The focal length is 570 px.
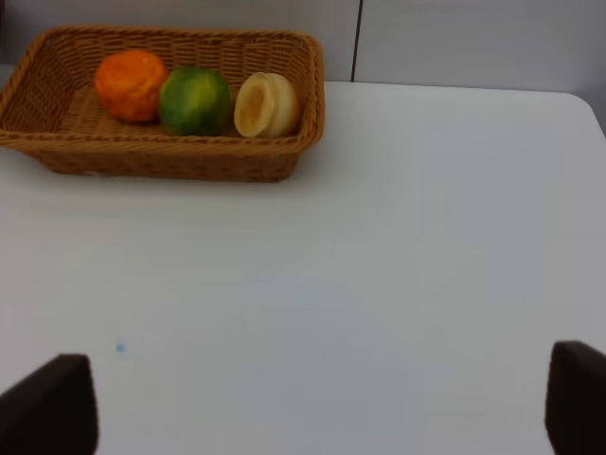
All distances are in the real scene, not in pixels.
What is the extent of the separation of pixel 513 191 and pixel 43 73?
1.572 ft

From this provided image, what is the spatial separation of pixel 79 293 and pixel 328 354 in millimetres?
204

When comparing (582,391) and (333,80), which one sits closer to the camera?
(582,391)

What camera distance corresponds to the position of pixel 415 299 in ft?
1.510

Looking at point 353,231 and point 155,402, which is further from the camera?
point 353,231

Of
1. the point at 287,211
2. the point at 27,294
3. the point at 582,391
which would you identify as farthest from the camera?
the point at 287,211

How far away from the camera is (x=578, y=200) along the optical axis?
0.542 metres

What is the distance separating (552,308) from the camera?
18.00 inches

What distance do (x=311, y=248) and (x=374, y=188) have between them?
0.328 feet

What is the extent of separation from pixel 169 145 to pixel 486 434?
32.7 cm

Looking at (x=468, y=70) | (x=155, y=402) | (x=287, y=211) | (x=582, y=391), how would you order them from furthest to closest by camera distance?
1. (x=468, y=70)
2. (x=287, y=211)
3. (x=155, y=402)
4. (x=582, y=391)

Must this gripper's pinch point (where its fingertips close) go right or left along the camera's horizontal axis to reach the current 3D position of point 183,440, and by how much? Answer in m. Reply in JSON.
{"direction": "left", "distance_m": 0.083}

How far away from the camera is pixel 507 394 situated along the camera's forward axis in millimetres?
406

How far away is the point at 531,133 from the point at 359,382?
35.5 centimetres

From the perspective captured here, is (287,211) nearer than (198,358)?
No

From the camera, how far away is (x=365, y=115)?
62.5cm

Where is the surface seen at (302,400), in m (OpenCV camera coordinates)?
(0.000, 0.118, 0.399)

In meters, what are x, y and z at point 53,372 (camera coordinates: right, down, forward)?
(-0.046, 0.026, 0.106)

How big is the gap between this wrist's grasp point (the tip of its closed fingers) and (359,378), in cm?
30.3

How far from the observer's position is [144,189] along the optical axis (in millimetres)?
540

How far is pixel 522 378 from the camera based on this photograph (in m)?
0.415

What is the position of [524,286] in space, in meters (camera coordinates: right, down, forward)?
(0.182, 0.045, 0.471)

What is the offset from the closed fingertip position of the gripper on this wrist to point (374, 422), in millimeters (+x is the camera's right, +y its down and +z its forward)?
(45, 99, 270)

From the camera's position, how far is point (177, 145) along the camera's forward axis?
479mm

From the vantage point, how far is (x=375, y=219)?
520 millimetres

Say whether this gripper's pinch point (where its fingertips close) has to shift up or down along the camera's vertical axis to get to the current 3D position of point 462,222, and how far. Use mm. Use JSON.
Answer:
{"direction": "up", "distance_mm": 39}

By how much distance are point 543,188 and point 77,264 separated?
43.0 centimetres
